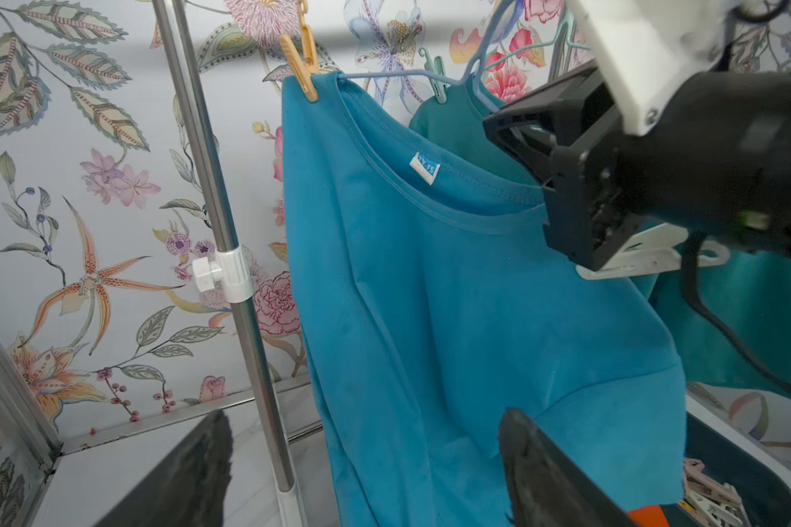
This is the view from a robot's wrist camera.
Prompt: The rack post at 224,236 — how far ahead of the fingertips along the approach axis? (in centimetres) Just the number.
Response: 20.6

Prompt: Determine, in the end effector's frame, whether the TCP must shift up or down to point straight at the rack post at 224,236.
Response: down

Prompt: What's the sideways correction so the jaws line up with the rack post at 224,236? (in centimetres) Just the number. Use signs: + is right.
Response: -12.6

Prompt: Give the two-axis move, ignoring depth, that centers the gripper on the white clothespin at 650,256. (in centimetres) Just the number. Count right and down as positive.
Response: (14.8, 0.0)

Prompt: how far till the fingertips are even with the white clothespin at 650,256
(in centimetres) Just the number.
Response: 9.1

